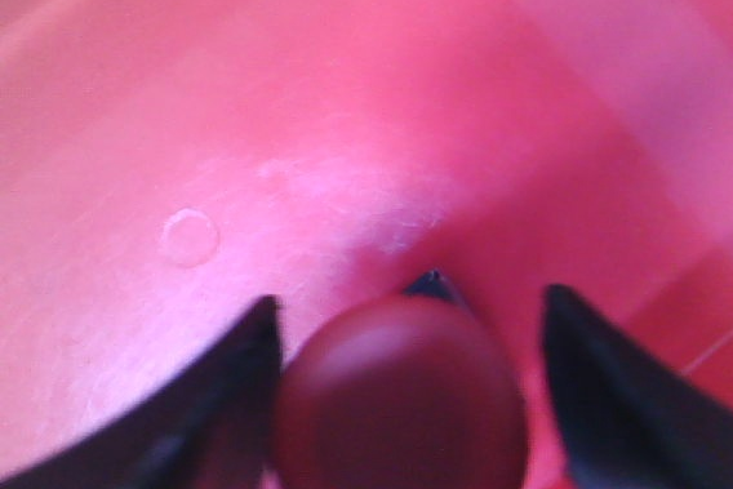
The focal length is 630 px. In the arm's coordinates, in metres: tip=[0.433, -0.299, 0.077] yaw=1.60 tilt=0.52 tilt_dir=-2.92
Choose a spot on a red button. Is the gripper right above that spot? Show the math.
Red button: at (399, 400)
Going straight down, the gripper lands at: (424, 340)
Gap right in the picture ≈ -0.001 m
Gap up in the picture ≈ -0.005 m
Picture right, in the arm's axes = (cos(yaw), sin(yaw)) = (cos(1.60), sin(1.60)) = (-0.029, 1.000)
Picture up, in the arm's axes = (-sin(yaw), cos(yaw)) = (-1.000, -0.029)
Move = gap right · picture right + gap up · picture up = -0.001 · (-0.029, 1.000) + (-0.005) · (-1.000, -0.029) = (0.005, -0.001) m
New position = tip + move = (0.433, -0.299) + (0.005, -0.001) = (0.438, -0.300) m
Length of the move = √(0.005² + (-0.001)²) = 0.005 m
Lined up (within 0.02 m)? 0.005 < 0.02, so yes
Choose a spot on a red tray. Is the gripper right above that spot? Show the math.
Red tray: at (389, 66)
Going straight down, the gripper lands at: (424, 340)
Gap right in the picture ≈ -0.013 m
Gap up in the picture ≈ 0.068 m
Picture right, in the arm's axes = (cos(yaw), sin(yaw)) = (cos(1.60), sin(1.60)) = (-0.029, 1.000)
Picture up, in the arm's axes = (-sin(yaw), cos(yaw)) = (-1.000, -0.029)
Move = gap right · picture right + gap up · picture up = -0.013 · (-0.029, 1.000) + 0.068 · (-1.000, -0.029) = (-0.068, -0.015) m
New position = tip + move = (0.433, -0.299) + (-0.068, -0.015) = (0.365, -0.314) m
Length of the move = √((-0.068)² + (-0.015)²) = 0.070 m
Lined up (within 0.02 m)? 0.070 ≥ 0.02, so no
